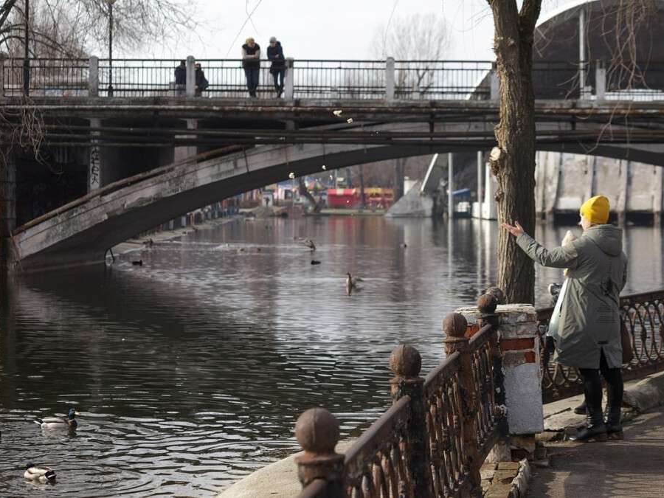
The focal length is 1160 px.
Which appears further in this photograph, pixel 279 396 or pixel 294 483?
pixel 279 396

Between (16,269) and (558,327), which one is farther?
(16,269)

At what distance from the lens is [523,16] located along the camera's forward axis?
10.9 meters

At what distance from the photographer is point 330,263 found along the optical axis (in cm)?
3694

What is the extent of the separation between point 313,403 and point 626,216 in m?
65.3

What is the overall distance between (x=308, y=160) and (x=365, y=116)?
2433 mm

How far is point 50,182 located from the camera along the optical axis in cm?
3419

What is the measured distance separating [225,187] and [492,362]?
84.3 feet

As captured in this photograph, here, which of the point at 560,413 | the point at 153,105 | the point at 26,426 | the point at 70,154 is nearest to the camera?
the point at 560,413

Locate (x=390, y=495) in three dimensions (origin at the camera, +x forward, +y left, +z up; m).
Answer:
(5.46, -0.28, -1.16)

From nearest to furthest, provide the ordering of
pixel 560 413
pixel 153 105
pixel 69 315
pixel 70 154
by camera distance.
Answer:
pixel 560 413
pixel 69 315
pixel 153 105
pixel 70 154

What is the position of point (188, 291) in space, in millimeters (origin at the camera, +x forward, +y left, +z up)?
(26973, 3326, -992)

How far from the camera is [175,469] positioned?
9.93 m

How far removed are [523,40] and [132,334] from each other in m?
10.2

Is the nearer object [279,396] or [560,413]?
[560,413]

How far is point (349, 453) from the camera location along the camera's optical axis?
420 centimetres

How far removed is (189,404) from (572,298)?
5629mm

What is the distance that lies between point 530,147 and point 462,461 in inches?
181

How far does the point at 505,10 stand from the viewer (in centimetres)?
1059

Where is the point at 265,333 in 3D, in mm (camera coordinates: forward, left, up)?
(19231, 1091, -1402)

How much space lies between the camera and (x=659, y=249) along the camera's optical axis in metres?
44.5

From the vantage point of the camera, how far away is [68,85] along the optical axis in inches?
1174

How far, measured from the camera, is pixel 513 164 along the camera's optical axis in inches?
414
